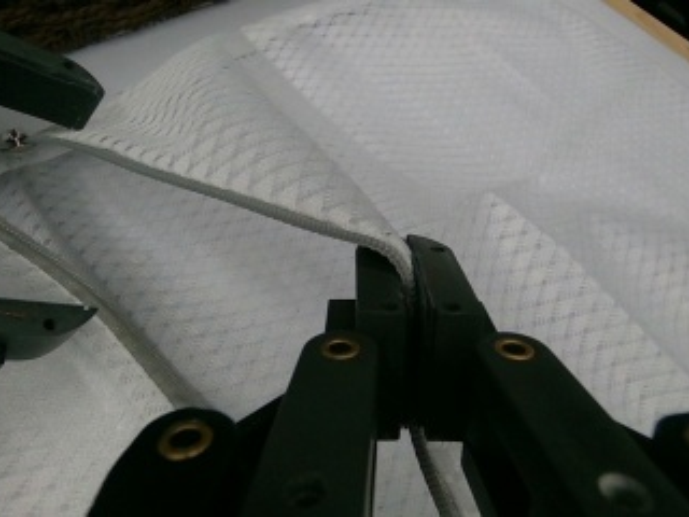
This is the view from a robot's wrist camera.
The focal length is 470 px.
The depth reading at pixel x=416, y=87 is 228 mm.
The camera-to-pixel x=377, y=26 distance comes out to 247 mm.
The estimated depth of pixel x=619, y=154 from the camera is 227 mm.
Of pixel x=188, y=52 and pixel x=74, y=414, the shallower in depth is pixel x=74, y=414.
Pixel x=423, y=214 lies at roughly 188 mm from the camera.
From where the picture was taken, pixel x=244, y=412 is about 143 mm away.
